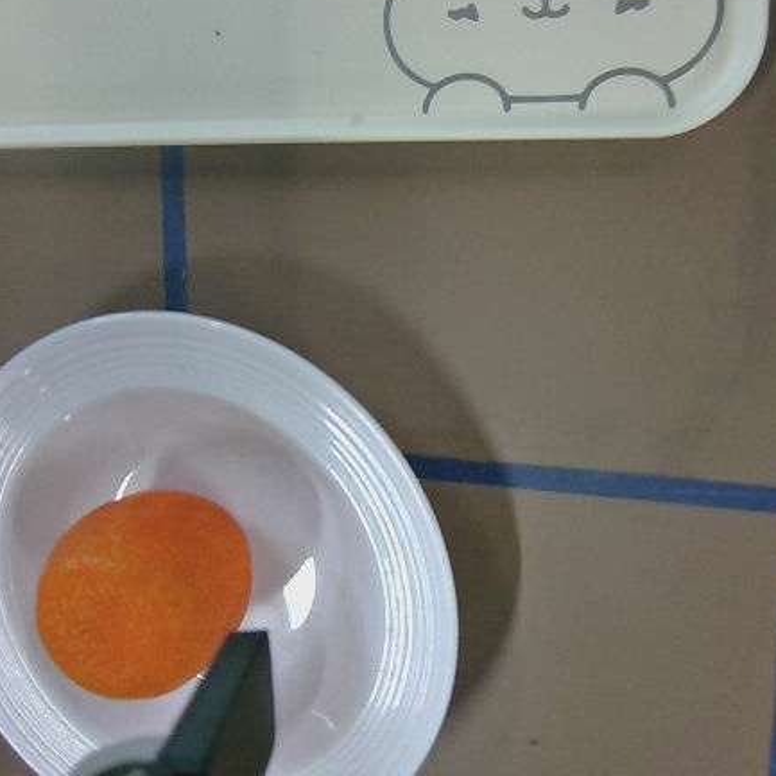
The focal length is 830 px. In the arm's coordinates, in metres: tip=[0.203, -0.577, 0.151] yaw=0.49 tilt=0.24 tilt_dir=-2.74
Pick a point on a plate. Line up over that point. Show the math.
Plate: at (126, 404)
Spot straight below the gripper: (589, 464)
Gap right in the image ≈ -0.174 m
Gap up in the image ≈ 0.024 m
Image right, in the arm's axes = (cos(yaw), sin(yaw)) = (cos(0.49), sin(0.49)) = (0.882, 0.471)
Image up, in the arm's axes = (-sin(yaw), cos(yaw)) = (-0.471, 0.882)
Move = gap right · image right + gap up · image up = -0.174 · (0.882, 0.471) + 0.024 · (-0.471, 0.882) = (-0.165, -0.061) m
Target = tip + move = (0.203, -0.577) + (-0.165, -0.061) = (0.038, -0.638) m
Length of the move = √((-0.165)² + (-0.061)²) = 0.176 m
Lined up before the move (within 0.02 m)? 0.176 ≥ 0.02, so no
